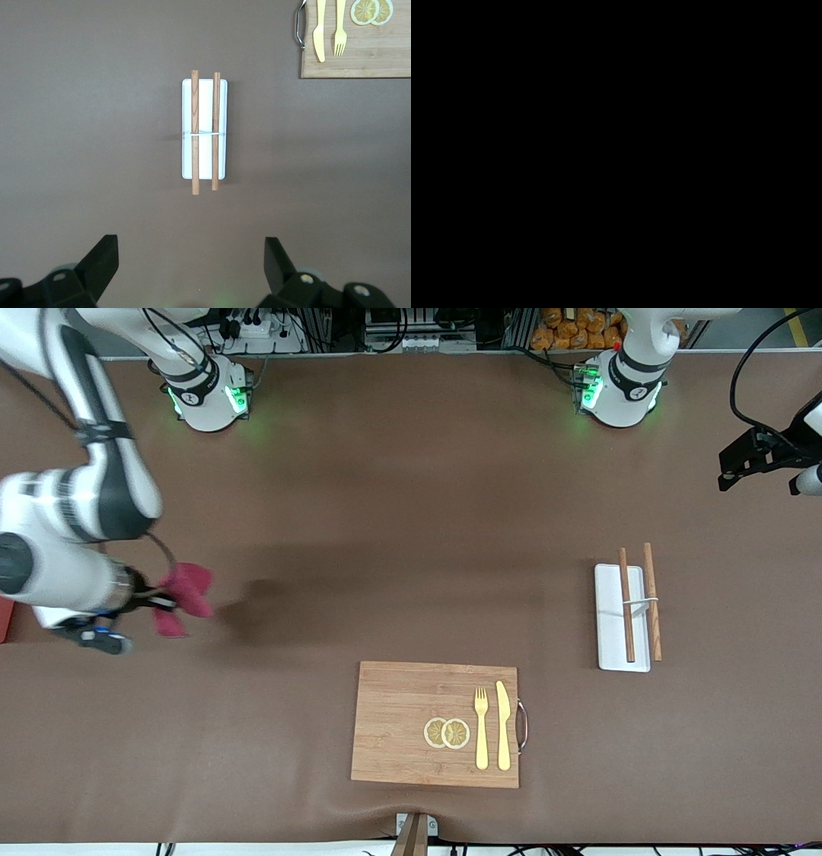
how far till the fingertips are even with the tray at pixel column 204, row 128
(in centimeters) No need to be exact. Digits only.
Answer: 40
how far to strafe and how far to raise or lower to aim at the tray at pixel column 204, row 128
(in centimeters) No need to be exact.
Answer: 0 right and 9 up
